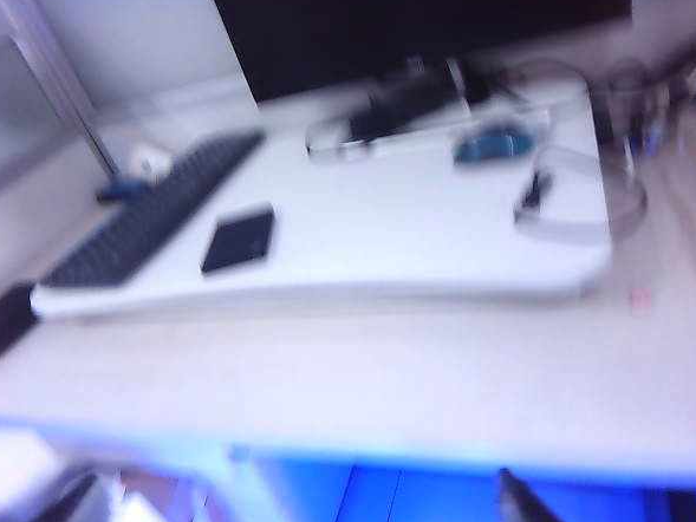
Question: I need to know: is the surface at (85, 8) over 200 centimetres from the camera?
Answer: no

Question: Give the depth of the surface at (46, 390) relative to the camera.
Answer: 65.6 centimetres

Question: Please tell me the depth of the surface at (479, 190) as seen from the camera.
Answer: 61.1 centimetres

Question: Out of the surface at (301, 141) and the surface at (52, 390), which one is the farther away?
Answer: the surface at (301, 141)

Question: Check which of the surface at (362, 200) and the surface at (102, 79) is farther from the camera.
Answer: the surface at (102, 79)

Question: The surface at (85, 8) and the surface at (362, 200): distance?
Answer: 69.2 centimetres

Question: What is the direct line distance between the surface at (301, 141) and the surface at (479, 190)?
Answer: 40.9 centimetres

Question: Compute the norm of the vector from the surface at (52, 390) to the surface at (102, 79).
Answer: 67.5 centimetres

